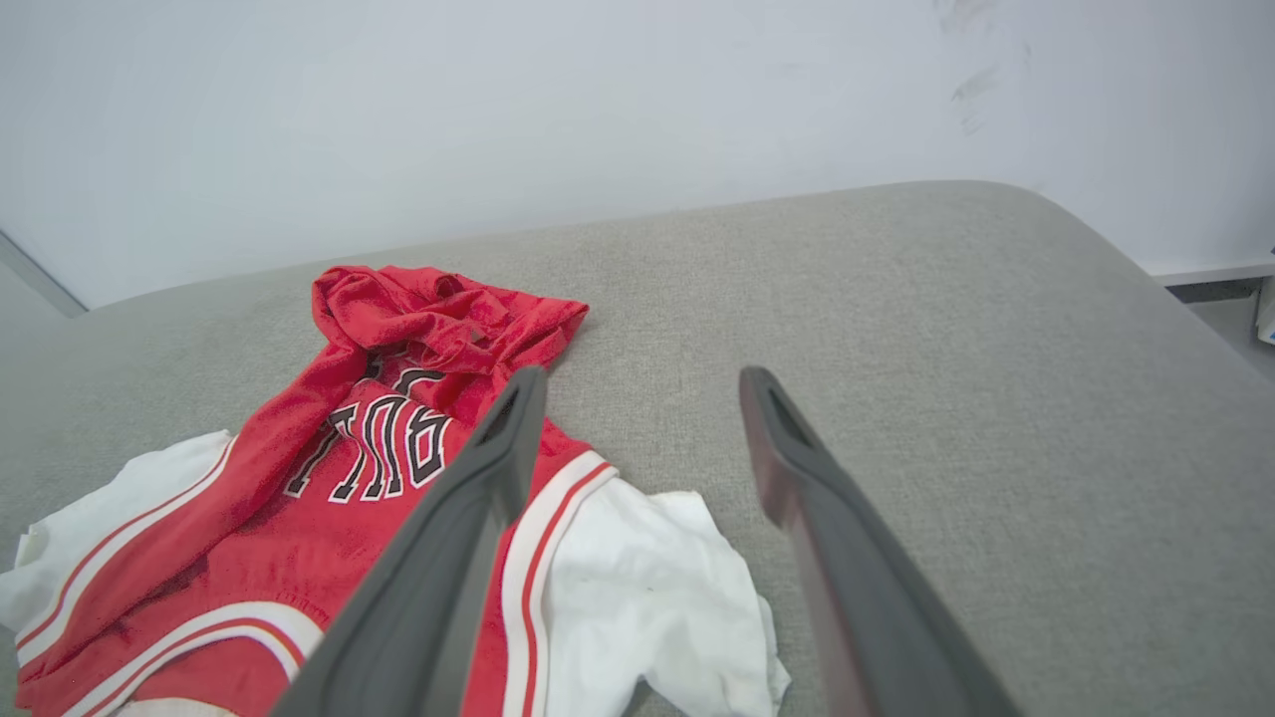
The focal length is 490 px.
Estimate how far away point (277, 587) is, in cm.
22.5
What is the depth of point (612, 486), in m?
0.214
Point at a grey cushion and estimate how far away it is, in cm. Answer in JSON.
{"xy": [1038, 411], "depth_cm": 24.3}
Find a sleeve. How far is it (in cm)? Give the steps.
Position in the image: (657, 610)
Opposite edges: (546, 597), (761, 597)
Apparent size = 761 - 546 = 215 px
Real size: about 8.3 cm
Depth = focal length * real size / apparent size = 490 * 8.3 / 215 = 18.9 cm
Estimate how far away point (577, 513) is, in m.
0.200
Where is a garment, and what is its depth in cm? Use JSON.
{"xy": [179, 586], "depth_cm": 23.8}
